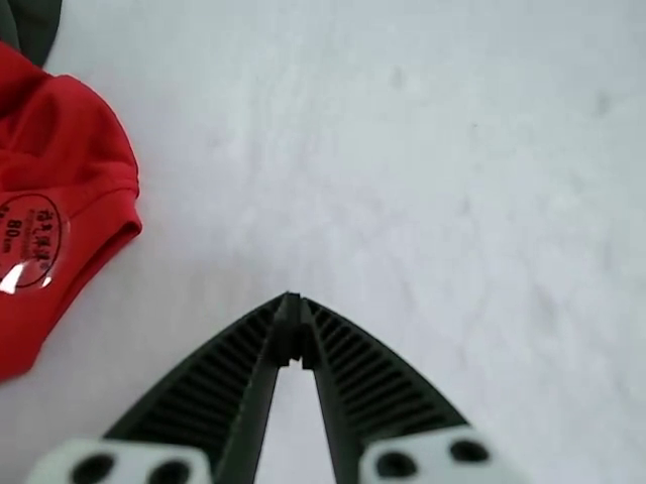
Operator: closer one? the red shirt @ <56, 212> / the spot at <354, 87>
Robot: The red shirt @ <56, 212>.
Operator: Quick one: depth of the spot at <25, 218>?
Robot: I'd estimate 15.4 centimetres.
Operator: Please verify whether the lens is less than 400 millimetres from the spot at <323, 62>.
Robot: Yes
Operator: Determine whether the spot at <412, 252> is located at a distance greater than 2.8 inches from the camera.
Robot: Yes
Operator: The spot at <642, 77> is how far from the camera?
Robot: Estimated at 17.8 centimetres.
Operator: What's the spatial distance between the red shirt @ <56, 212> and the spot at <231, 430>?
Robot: Somewhere around 11.5 centimetres.
